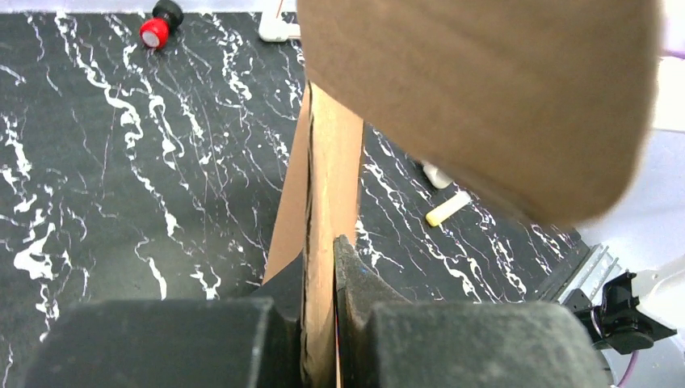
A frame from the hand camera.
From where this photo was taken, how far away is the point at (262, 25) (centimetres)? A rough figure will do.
It's roughly 61 centimetres from the lens.
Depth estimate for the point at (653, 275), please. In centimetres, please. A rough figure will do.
I'd say 46 centimetres.
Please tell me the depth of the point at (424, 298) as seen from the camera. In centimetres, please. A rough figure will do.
50 centimetres.
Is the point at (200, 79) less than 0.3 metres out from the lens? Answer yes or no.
no
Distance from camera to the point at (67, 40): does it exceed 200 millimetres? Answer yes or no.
yes
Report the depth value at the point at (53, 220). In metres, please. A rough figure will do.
I'd say 0.35 metres.
